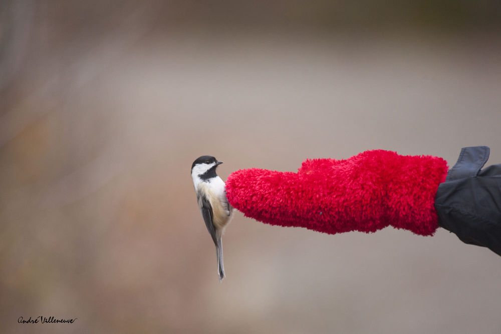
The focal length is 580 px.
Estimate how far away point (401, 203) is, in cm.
54.8
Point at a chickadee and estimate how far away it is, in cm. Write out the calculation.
Position in the image: (212, 202)
Edge pixels: (204, 155), (223, 277)
Apparent span = √((223 − 204)² + (277 − 155)²) = 123 px
Real span ≈ 14.3 cm
Depth = focal length × real span / apparent span = 580 × 14.3 / 123 = 67.4 cm
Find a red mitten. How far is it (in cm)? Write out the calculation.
Position in the image: (344, 193)
Edge pixels: (227, 196), (436, 190)
Apparent span = √((436 − 227)² + (196 − 190)²) = 209 px
Real span ≈ 20.5 cm
Depth = focal length × real span / apparent span = 580 × 20.5 / 209 = 56.9 cm
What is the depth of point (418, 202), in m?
0.543
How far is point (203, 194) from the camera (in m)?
0.660
